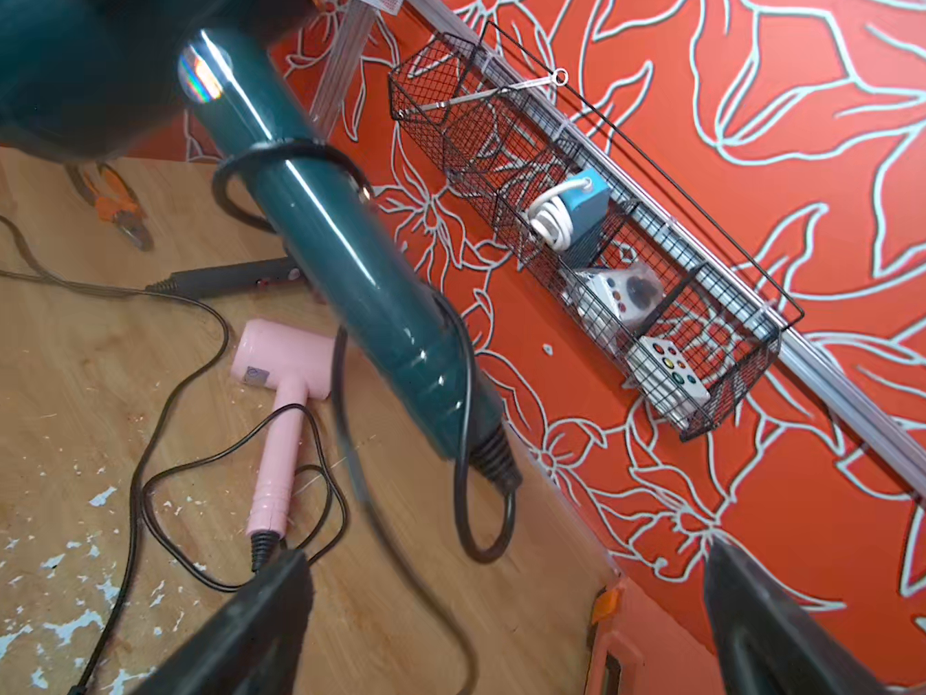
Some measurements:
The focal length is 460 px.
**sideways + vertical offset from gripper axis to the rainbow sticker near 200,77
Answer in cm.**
10.3 cm to the left / 8.4 cm up.

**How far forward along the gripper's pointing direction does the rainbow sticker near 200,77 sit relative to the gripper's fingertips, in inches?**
4.1 in.

